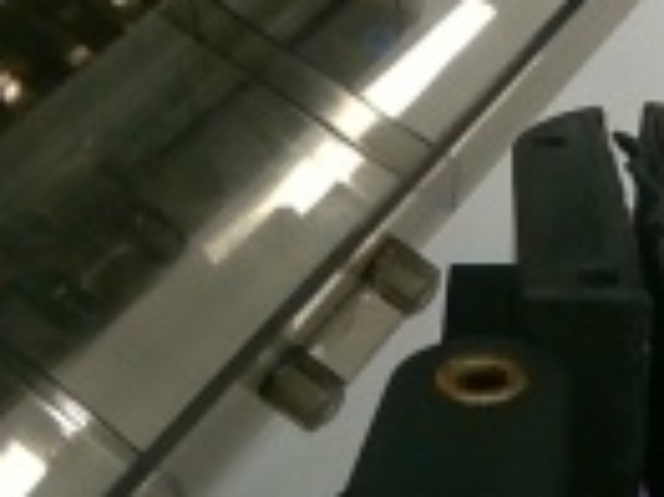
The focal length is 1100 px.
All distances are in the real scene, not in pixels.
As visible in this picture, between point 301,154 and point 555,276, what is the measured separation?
0.731 ft

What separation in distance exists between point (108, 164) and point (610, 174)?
169mm

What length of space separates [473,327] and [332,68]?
0.726 ft

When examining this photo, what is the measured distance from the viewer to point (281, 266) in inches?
11.21

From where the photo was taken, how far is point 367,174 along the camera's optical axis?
0.297 meters

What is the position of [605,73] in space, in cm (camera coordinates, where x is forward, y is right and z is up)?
(30.8, 7.9, 5.0)

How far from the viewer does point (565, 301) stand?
0.258 ft

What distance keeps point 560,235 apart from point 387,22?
0.231m

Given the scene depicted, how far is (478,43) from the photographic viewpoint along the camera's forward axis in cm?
31.6

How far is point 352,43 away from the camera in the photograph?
0.300 metres

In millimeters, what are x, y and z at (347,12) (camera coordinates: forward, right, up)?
(288, 5, 62)

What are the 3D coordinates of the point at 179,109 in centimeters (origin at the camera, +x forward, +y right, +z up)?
(25.4, -3.3, 3.2)

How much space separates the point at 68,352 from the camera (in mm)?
277

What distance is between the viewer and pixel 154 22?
0.715 feet

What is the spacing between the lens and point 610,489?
0.081m

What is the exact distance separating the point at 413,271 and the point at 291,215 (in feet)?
0.361

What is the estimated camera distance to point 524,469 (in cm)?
6.5
